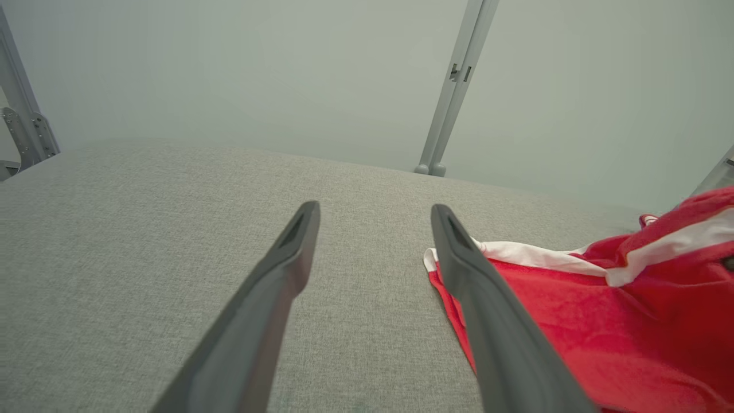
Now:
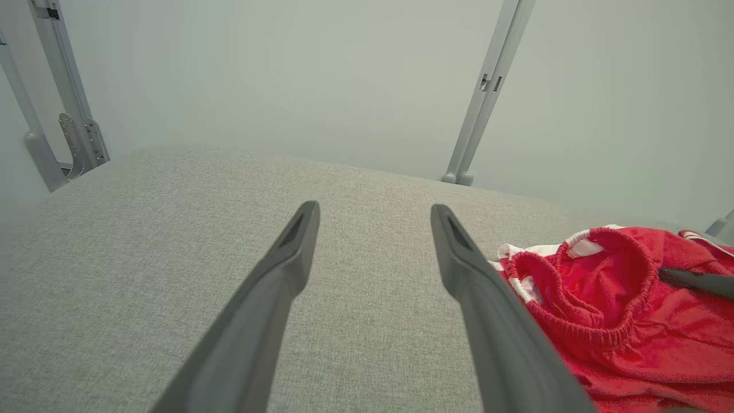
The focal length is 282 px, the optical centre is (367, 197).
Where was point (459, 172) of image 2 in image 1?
[432, 164]
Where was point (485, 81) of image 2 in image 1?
[455, 71]
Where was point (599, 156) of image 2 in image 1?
[565, 145]
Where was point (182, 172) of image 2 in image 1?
[129, 167]
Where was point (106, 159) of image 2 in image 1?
[58, 157]
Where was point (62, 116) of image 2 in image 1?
[6, 110]
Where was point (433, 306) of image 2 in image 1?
[395, 299]
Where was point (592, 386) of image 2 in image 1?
hidden
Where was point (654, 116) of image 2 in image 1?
[616, 105]
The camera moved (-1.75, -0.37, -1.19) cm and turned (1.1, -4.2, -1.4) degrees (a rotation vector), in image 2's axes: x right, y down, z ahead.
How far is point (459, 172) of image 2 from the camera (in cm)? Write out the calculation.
Match in image 1: (432, 164)
Lens distortion: small
Corrected for the turn = (432, 164) rotated by (-1.1, 4.2, 1.4) degrees = (455, 171)
Shift in x = 455 - 459 = -4 px, too small to triangulate
Estimated depth ~ 76.5 cm
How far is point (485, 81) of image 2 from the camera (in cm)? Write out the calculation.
Match in image 1: (455, 71)
Lens distortion: small
Corrected for the turn = (455, 71) rotated by (-1.1, 4.2, 1.4) degrees = (480, 77)
Shift in x = 480 - 485 = -5 px, too small to triangulate
Estimated depth ~ 63.4 cm
